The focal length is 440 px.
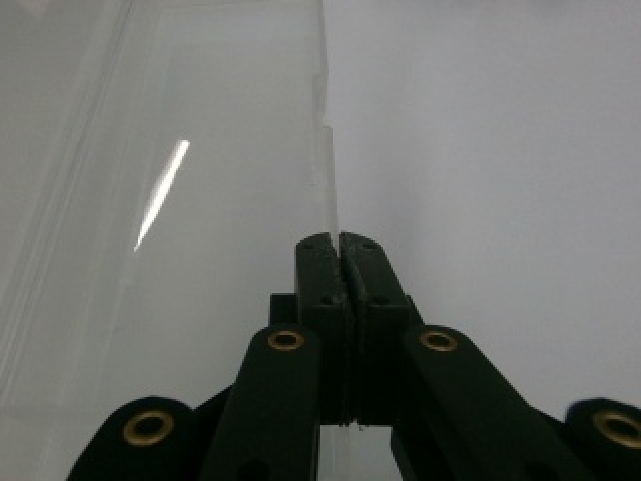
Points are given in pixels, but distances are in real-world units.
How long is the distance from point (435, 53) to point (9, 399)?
251 mm

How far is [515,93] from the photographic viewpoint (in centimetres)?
19.7

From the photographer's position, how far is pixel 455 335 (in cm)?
7.6

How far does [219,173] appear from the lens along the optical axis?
0.681ft

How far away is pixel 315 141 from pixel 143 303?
4.25 inches

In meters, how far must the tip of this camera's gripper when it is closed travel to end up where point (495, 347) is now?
0.069

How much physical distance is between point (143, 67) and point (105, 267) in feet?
0.448

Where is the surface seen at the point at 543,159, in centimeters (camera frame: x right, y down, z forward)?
(8.9, -3.2, 17.7)

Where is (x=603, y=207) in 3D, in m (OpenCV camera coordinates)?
(0.103, -0.012, 0.163)

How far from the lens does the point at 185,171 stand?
0.697 feet

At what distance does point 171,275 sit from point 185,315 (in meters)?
0.021

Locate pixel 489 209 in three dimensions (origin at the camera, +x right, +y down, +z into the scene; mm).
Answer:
(65, -12, 170)

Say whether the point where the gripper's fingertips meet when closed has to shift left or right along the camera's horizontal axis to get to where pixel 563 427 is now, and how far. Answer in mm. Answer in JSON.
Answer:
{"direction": "right", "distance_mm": 30}

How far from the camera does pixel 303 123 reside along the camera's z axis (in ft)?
0.706

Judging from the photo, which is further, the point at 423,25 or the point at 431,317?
the point at 423,25

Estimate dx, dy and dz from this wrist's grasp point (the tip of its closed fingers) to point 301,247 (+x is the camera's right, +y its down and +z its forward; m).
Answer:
(-0.009, -0.005, -0.003)

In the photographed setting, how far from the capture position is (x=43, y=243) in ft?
0.693

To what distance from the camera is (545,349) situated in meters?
0.143

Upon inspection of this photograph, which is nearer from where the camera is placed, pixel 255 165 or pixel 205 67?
pixel 255 165

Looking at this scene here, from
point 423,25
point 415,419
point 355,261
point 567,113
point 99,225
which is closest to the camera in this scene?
point 415,419

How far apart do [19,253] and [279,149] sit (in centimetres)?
14.4

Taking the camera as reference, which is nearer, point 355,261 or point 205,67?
point 355,261

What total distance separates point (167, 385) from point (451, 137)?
6.12 inches

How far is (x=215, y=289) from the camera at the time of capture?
17.9 centimetres

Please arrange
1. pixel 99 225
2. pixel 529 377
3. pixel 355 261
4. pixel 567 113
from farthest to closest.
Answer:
1. pixel 99 225
2. pixel 567 113
3. pixel 529 377
4. pixel 355 261

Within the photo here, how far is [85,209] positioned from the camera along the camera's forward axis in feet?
0.705

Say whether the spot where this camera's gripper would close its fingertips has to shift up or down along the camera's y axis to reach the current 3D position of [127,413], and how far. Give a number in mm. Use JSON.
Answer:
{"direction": "down", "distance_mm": 18}
